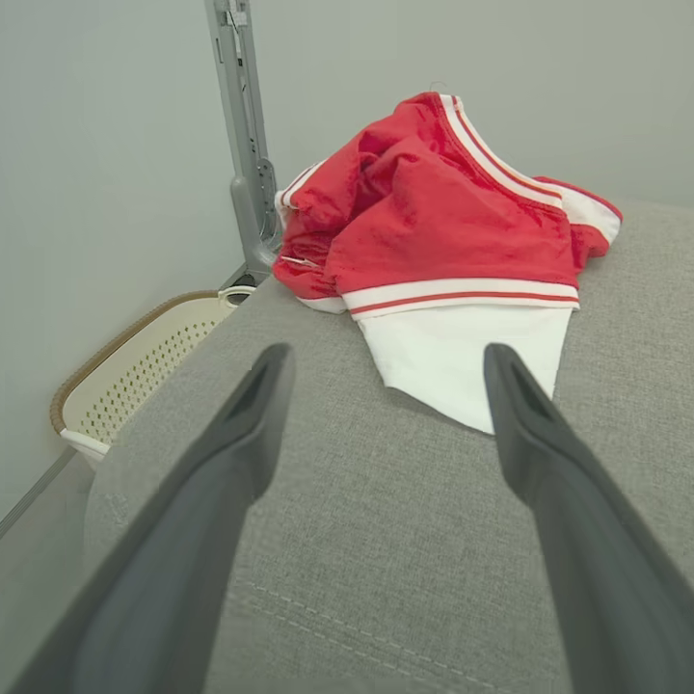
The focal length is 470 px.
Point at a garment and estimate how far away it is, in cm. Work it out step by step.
Location: (442, 222)
Endpoints: (312, 165), (564, 340)
Size in the image = √((564 − 312)² + (340 − 165)²) = 307 px
True size ≈ 21.5 cm
Distance = focal length × true size ÷ size in the image = 470 × 21.5 ÷ 307 = 32.9 cm
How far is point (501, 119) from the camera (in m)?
0.759
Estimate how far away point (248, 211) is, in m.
0.870
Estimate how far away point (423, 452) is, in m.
0.245
